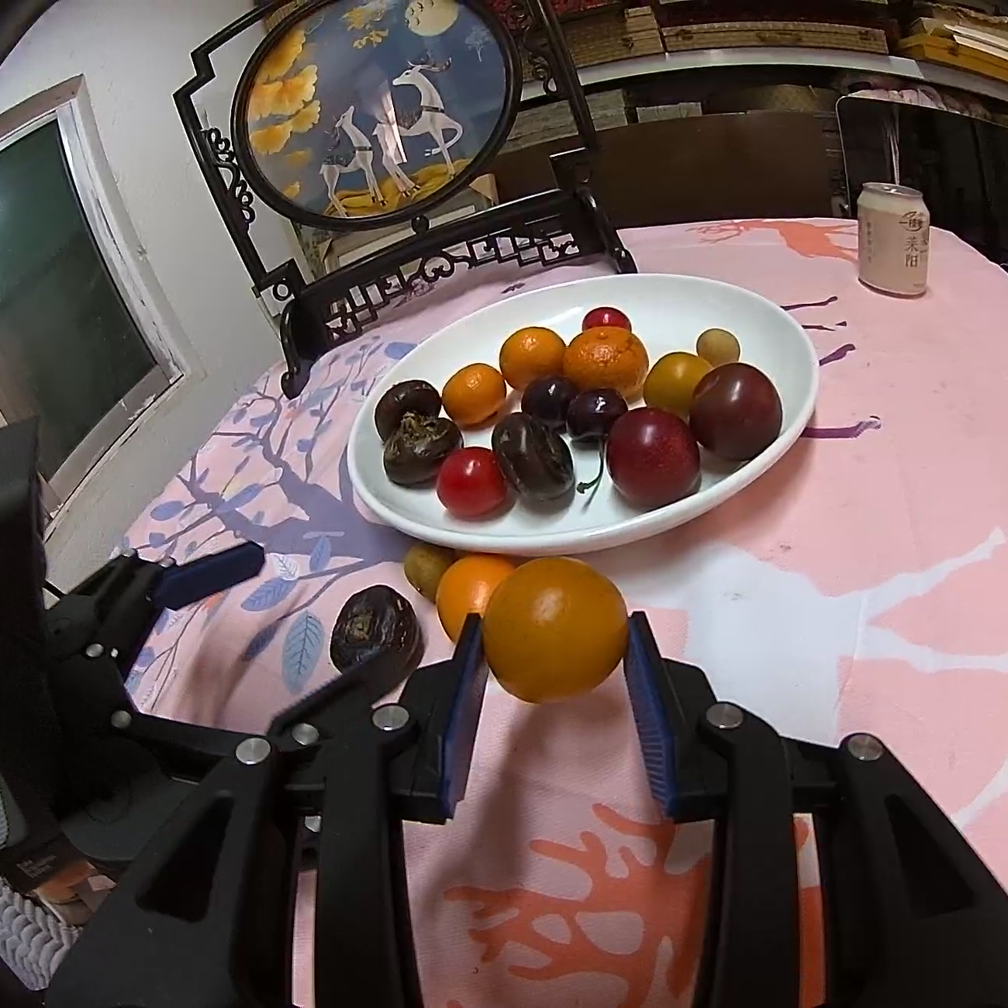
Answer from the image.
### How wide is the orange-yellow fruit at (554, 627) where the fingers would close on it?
Close to 3.4 cm.

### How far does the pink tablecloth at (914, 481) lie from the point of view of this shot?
Maybe 16.8 cm.

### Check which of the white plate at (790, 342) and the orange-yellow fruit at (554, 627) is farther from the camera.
the white plate

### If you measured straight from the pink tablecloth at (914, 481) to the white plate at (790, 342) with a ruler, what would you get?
Looks like 9.9 cm.

